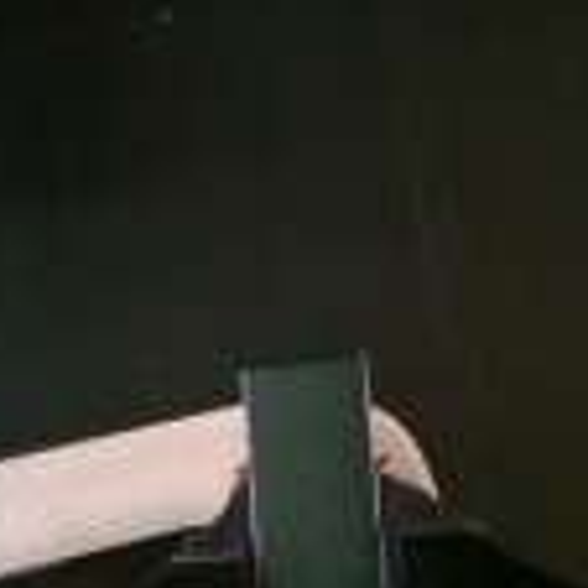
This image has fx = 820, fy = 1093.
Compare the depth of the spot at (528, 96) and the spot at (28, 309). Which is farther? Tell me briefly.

That's the spot at (528, 96).

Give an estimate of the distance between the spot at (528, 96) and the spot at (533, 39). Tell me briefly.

I'd say 0.6 inches.

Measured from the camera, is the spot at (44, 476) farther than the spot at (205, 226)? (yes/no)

no

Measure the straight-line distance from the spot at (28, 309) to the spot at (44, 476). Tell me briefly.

1.7 inches or so.

